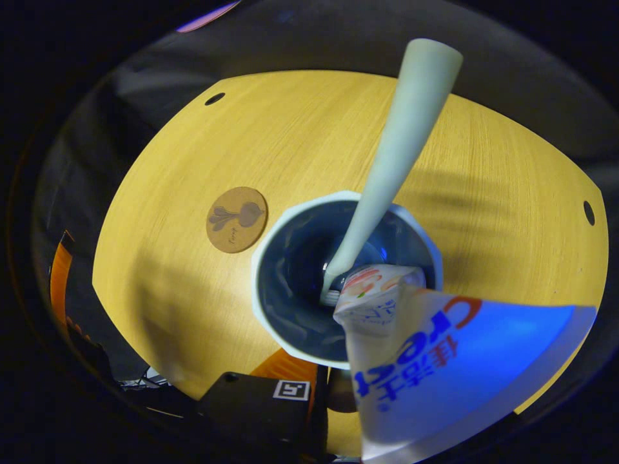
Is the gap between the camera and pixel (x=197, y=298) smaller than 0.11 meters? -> No.
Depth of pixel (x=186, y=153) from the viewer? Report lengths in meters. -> 0.310
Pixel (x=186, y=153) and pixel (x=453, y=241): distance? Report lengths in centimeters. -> 44.5
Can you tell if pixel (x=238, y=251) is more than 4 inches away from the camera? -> Yes.
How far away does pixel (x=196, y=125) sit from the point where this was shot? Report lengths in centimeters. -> 34.2
